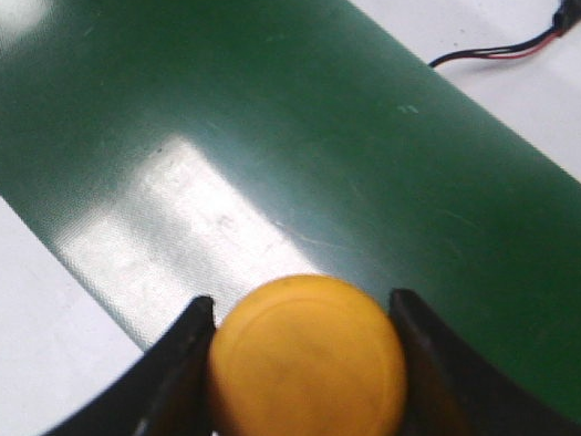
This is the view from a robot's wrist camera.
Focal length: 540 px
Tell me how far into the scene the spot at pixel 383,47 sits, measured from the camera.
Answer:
20.7 cm
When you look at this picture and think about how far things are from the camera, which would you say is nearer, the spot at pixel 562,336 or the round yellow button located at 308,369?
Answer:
the round yellow button located at 308,369
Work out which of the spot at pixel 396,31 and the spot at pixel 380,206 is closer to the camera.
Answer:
the spot at pixel 380,206
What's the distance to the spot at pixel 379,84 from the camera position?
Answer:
20.4 cm
